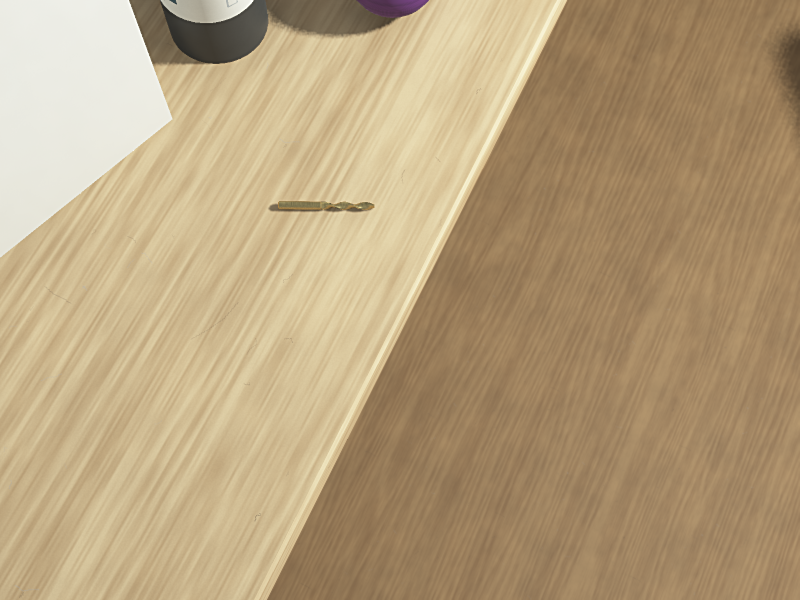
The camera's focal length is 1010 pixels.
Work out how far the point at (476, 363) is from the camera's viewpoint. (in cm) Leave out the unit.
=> 142.4
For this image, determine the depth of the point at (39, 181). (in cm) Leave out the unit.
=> 53.7
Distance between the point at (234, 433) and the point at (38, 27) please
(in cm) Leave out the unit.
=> 21.8
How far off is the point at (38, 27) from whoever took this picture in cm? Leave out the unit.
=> 45.6
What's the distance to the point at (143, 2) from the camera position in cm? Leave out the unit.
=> 62.0
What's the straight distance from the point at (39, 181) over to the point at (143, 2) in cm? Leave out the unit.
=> 15.0
